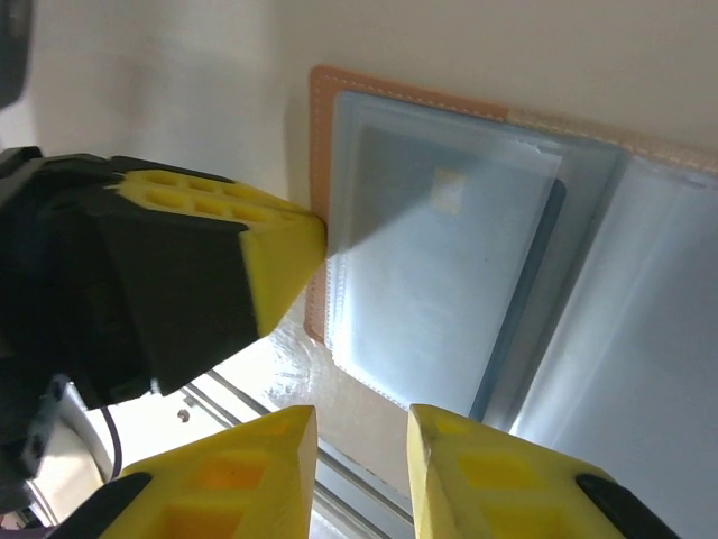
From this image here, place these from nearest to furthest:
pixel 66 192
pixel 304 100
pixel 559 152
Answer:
1. pixel 559 152
2. pixel 66 192
3. pixel 304 100

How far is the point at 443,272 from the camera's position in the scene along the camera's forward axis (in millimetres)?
120

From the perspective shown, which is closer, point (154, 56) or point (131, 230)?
point (131, 230)

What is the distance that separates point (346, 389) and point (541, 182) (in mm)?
121

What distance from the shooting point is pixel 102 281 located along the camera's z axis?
112 millimetres

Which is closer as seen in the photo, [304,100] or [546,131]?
[546,131]

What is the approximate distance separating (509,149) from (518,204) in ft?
0.041

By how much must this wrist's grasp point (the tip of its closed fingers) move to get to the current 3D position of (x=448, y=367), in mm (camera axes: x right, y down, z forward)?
(26, -4, 39)

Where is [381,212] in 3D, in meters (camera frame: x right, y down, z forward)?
(0.007, -0.016, 0.125)

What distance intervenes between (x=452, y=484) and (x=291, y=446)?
2.6 cm

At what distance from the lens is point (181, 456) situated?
0.068 metres

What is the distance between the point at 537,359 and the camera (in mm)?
114

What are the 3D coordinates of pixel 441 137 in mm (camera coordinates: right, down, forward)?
(20, -32, 106)

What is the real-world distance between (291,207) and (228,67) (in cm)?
5.4

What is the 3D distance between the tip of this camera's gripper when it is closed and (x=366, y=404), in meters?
0.090

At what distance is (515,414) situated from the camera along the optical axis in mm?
126

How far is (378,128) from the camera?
11.5 centimetres

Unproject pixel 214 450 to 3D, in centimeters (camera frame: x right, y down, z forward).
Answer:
(-2.3, 2.9, 7.1)

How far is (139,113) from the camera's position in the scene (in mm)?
196

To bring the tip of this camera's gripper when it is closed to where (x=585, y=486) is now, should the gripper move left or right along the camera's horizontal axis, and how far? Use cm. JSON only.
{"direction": "right", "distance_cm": 3.0}

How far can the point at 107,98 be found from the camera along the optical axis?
0.207m

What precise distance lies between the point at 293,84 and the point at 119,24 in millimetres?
97

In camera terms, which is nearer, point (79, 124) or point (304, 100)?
point (304, 100)

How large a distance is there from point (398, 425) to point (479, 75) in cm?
12.9

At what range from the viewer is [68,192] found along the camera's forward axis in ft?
0.385

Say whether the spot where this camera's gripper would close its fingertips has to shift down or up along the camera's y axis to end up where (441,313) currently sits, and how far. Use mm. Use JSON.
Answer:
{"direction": "up", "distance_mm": 21}

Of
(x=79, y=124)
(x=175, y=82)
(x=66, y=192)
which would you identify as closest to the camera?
(x=66, y=192)
